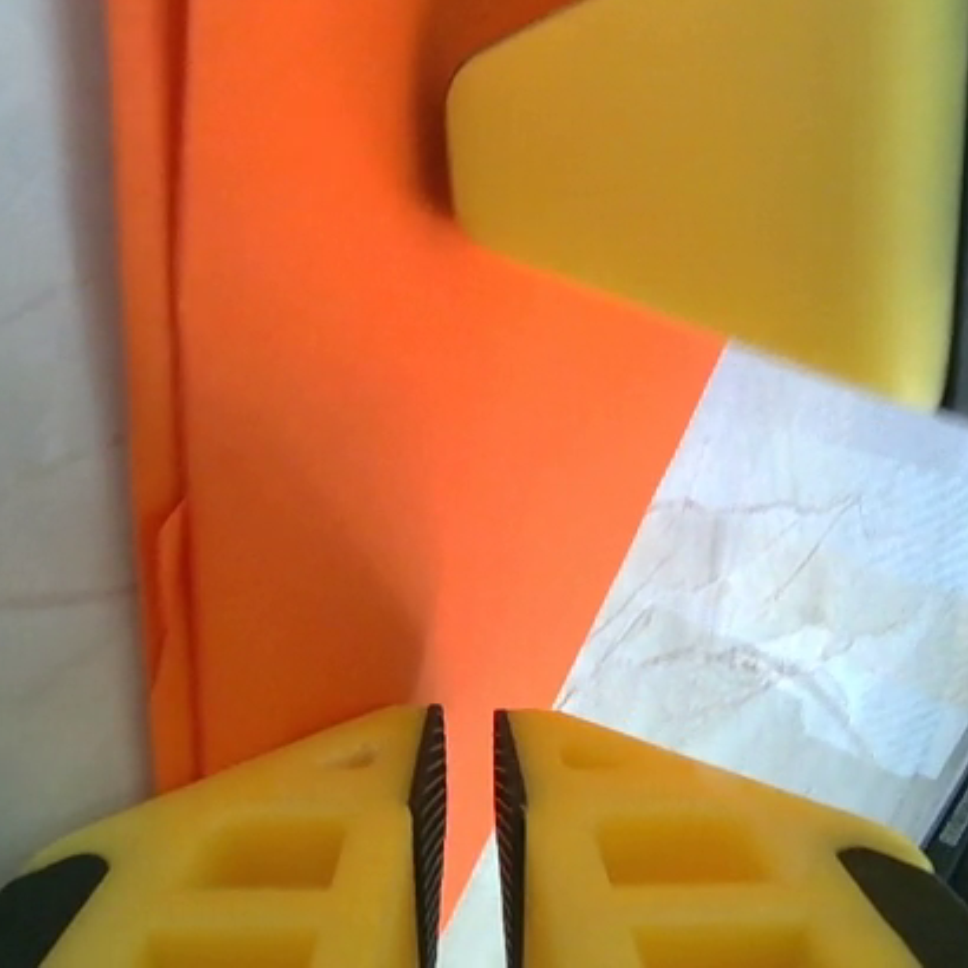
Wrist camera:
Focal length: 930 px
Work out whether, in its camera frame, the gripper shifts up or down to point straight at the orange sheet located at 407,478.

up

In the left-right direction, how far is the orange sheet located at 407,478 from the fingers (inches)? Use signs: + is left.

+0.2

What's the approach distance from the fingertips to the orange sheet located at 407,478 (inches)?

0.3

